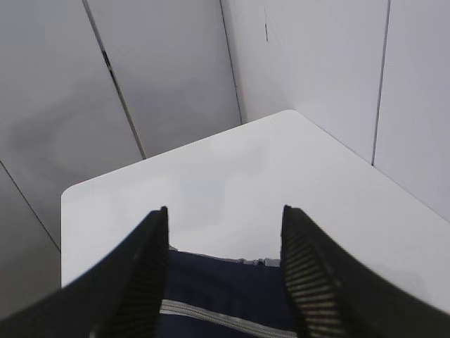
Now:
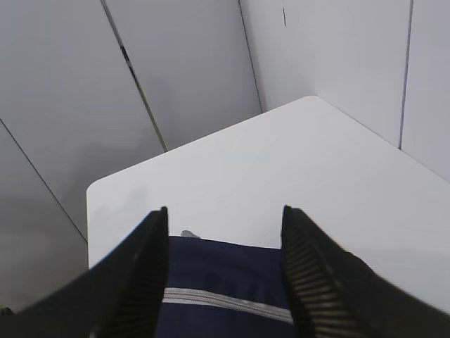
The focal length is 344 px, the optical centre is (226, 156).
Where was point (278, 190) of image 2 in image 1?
[255, 201]
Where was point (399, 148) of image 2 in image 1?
[372, 165]
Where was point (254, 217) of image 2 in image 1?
[232, 228]
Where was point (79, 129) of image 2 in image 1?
[55, 133]
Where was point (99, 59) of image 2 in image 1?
[79, 63]
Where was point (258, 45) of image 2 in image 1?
[240, 57]
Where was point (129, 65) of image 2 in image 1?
[110, 69]
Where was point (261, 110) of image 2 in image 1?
[241, 120]
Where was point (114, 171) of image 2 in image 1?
[90, 177]
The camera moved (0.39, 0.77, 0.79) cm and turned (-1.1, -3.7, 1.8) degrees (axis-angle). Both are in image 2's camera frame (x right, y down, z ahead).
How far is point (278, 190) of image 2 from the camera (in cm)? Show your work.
Same point in image 1: (255, 201)
Lens distortion: small
Without the rotation = (255, 201) rotated by (1.1, 3.7, -1.8) degrees = (279, 193)
Disparity in y = 193 − 190 = 3 px, too small to triangulate
Estimated depth ≈ 66.7 cm
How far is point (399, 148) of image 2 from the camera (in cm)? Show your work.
Same point in image 1: (372, 165)
Lens distortion: small
Without the rotation = (372, 165) rotated by (1.1, 3.7, -1.8) degrees = (399, 153)
Disparity in y = 153 − 148 = 5 px, too small to triangulate
Estimated depth ≈ 67.3 cm
